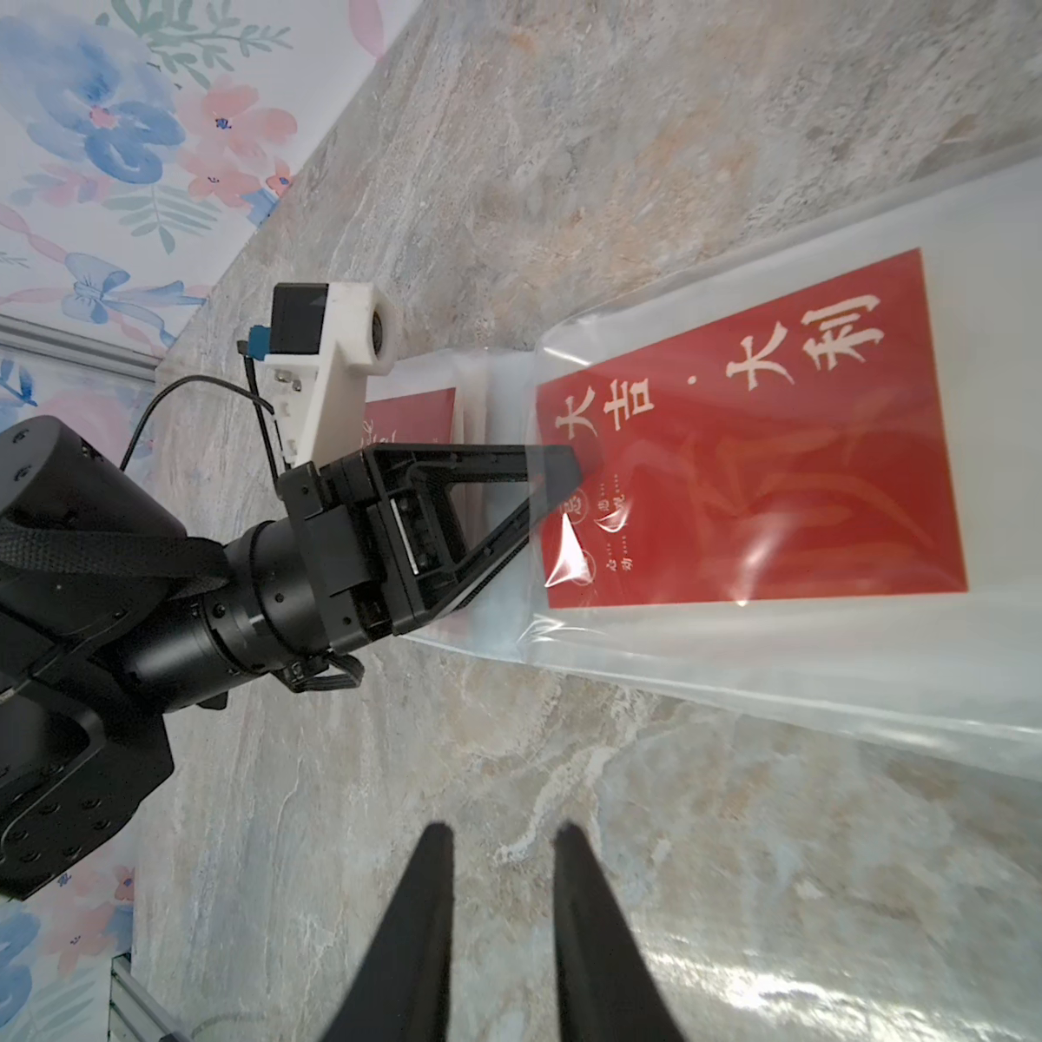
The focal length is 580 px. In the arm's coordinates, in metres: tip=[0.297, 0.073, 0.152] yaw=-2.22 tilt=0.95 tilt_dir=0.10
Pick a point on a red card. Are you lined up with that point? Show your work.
Red card: pixel (761, 446)
Spot straight below the gripper: (815, 741)
Error right in the image ~ -0.002 m
Error up in the image ~ 0.094 m
Image right, in the arm's axes = (cos(yaw), sin(yaw)) = (cos(-2.22), sin(-2.22)) = (-0.605, -0.797)
Image up, in the arm's axes = (-sin(yaw), cos(yaw)) = (0.797, -0.605)
Move = error right * image right + error up * image up = -0.002 * (-0.605, -0.797) + 0.094 * (0.797, -0.605) = (0.076, -0.055) m
Goal = tip + move = (0.297, 0.073) + (0.076, -0.055) = (0.373, 0.018) m
Distance to move = sqrt(0.076**2 + (-0.055)**2) = 0.094 m
Lined up (within 0.02 m)? 0.094 >= 0.02, so no
